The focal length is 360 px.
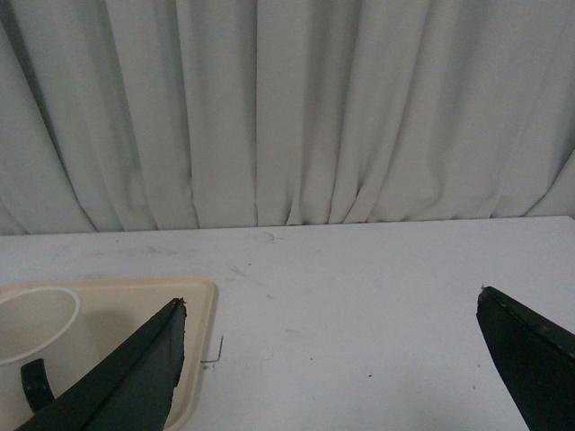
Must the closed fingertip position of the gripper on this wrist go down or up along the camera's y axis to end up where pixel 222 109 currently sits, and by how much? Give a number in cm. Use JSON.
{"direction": "up", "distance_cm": 17.5}

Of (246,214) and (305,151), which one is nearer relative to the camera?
(305,151)

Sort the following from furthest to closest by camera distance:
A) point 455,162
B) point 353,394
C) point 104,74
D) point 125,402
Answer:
1. point 455,162
2. point 104,74
3. point 353,394
4. point 125,402

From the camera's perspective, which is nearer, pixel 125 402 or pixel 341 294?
pixel 125 402

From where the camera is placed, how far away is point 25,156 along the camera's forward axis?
0.520 metres

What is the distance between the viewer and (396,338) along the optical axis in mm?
426

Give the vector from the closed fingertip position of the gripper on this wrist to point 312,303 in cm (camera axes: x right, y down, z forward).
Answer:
(2.5, 8.9, 37.8)

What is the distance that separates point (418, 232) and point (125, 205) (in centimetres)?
50.0

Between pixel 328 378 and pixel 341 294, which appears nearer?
pixel 328 378

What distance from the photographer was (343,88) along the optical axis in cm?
50.2

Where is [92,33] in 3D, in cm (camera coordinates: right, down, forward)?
(-24.1, -22.9, 43.6)

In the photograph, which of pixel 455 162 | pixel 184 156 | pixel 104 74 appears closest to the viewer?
pixel 104 74

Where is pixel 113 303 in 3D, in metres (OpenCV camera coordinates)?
(-0.232, 0.112, 0.473)

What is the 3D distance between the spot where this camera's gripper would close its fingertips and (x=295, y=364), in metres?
0.324

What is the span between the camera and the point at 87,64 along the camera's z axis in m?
0.449

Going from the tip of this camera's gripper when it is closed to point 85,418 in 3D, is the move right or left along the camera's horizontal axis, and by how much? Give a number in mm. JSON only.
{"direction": "left", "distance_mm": 42}

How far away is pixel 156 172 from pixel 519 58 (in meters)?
0.536

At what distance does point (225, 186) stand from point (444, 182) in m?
0.365

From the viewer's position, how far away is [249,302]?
0.480 meters

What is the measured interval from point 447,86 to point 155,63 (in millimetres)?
401

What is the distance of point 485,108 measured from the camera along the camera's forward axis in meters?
0.518

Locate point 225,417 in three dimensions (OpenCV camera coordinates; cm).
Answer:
(-6.0, 19.0, 34.1)

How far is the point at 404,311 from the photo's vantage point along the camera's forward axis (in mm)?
465

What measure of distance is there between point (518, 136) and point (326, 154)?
296 mm

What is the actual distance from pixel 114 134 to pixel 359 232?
1.375 feet

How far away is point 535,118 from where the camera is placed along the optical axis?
21.06 inches

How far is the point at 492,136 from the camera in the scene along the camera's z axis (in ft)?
1.797
